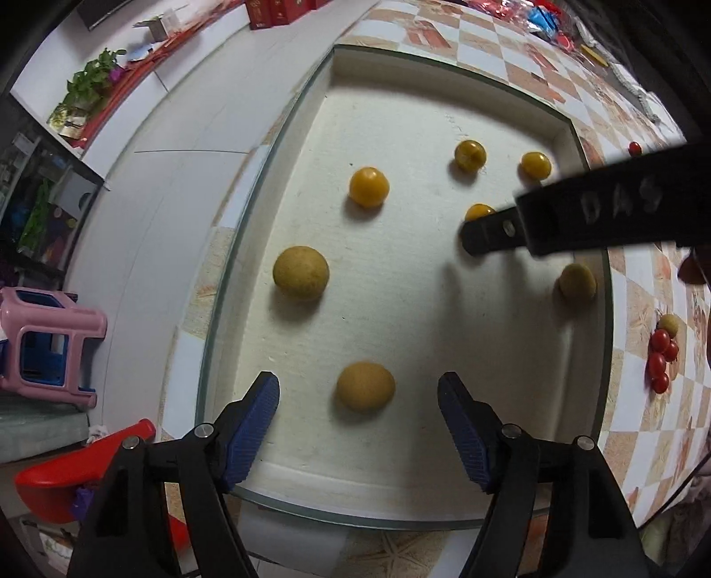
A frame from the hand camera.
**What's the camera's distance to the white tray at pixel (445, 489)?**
12.4 cm

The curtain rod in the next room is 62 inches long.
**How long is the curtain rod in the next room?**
62 inches

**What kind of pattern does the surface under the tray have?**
It has a checkered pattern of white and tan-brown squares.

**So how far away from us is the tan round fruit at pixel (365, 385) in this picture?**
11.4 cm

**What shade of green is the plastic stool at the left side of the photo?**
The stool isn't green; it is pink with some blue.

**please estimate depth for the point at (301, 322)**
13.6 cm

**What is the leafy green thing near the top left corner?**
It appears to be a plant.

